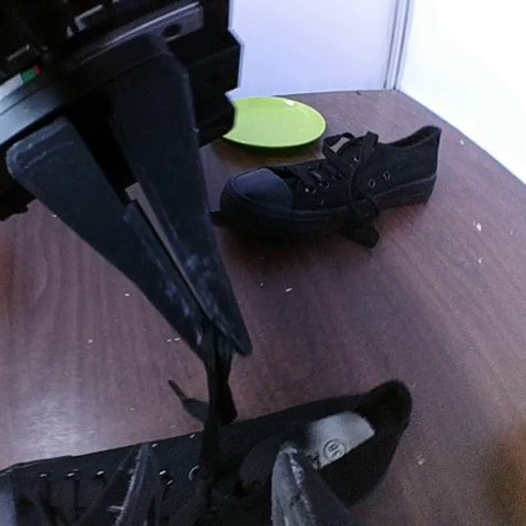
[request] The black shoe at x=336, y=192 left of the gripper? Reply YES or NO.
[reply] NO
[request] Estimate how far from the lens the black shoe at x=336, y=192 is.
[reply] Around 11.8 inches
